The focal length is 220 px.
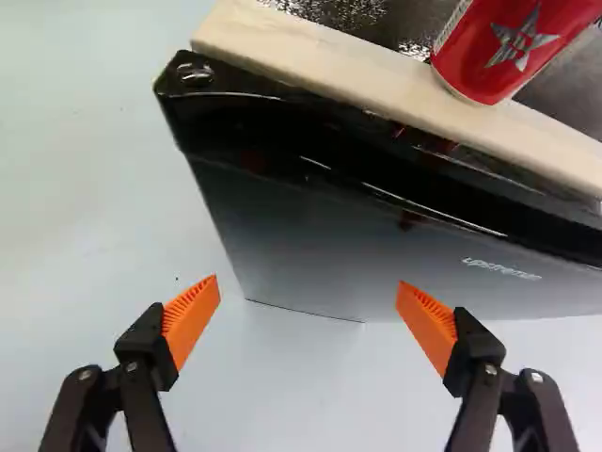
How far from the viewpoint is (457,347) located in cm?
11.3

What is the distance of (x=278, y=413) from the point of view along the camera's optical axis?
714mm

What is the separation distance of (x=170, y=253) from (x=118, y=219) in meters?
0.23

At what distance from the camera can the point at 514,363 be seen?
95.1 cm

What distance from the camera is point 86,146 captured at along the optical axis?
869 mm

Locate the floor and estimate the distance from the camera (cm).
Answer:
(74, 254), 72.7 cm

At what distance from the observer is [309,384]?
0.77 metres

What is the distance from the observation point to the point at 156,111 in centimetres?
100.8

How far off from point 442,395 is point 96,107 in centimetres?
182.2

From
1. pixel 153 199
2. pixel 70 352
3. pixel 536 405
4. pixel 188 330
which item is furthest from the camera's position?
pixel 153 199

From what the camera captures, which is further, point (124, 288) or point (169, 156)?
point (169, 156)

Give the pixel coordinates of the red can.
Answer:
(513,46)

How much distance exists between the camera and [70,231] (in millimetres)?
748

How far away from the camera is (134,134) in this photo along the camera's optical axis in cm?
93.7

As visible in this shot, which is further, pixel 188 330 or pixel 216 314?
pixel 216 314

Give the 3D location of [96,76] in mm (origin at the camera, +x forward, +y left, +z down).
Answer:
(998, 986, -734)

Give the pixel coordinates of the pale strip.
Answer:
[376,81]

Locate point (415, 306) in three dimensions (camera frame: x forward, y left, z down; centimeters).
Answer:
(15.6, -7.2, 4.8)

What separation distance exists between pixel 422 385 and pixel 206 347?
0.80 meters

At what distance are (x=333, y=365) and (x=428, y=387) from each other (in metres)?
0.39
